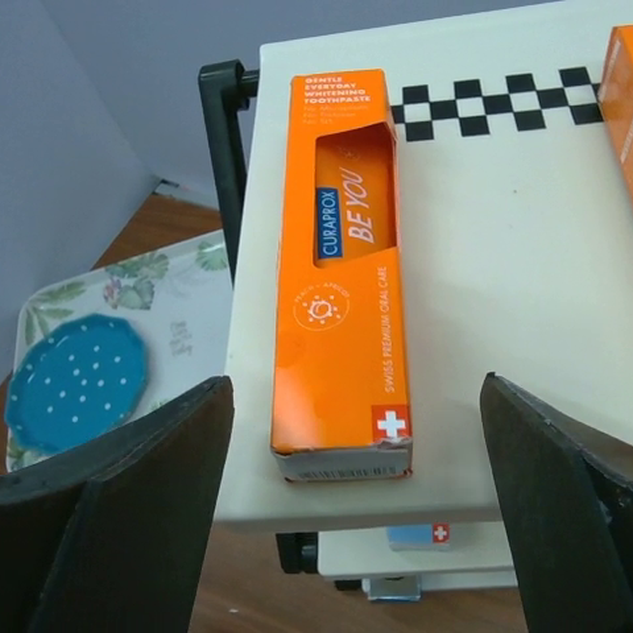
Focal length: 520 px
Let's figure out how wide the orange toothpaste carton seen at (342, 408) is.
3.7 centimeters

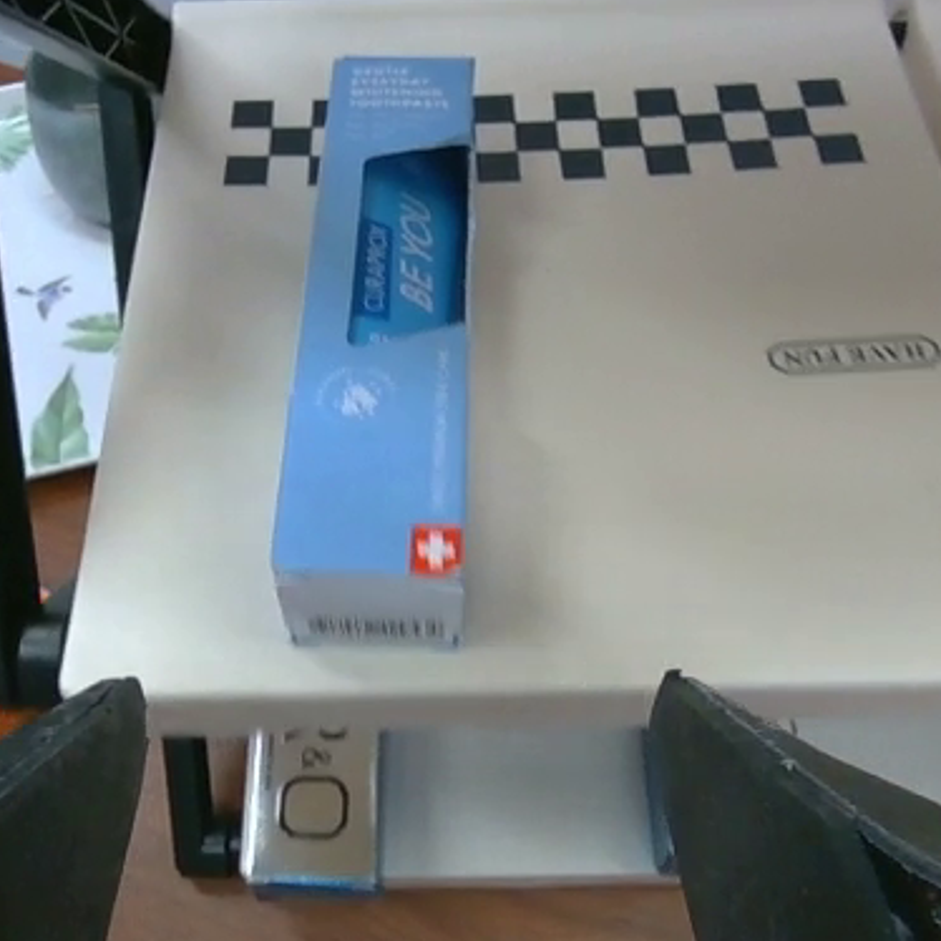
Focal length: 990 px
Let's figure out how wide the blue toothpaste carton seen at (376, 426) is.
3.6 centimeters

